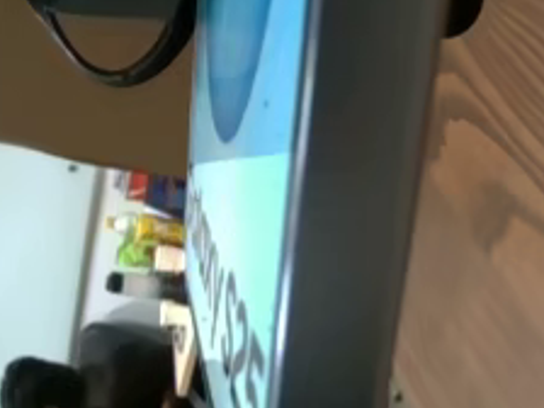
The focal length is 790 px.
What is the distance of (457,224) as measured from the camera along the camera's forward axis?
55.0cm

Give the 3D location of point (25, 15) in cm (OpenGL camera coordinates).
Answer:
(-24.0, 18.2, -76.0)

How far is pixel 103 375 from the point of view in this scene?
2.505m

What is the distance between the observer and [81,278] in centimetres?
281.9

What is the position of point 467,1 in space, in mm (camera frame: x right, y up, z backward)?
(27, 28, -114)

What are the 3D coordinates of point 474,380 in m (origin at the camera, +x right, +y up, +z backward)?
(0.126, -0.110, -0.495)

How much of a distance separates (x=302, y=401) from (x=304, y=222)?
1.1cm

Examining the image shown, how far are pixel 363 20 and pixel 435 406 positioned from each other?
533 millimetres

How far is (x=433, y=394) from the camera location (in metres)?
0.543

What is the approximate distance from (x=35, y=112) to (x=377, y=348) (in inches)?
31.27

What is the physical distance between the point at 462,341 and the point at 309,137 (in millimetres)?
499

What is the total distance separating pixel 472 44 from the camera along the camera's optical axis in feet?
1.883

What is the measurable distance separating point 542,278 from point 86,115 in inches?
19.89

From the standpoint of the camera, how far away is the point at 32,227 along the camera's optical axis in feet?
9.047

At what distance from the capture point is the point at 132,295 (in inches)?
96.77

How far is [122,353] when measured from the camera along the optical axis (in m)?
2.556

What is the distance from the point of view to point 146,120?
0.794 meters
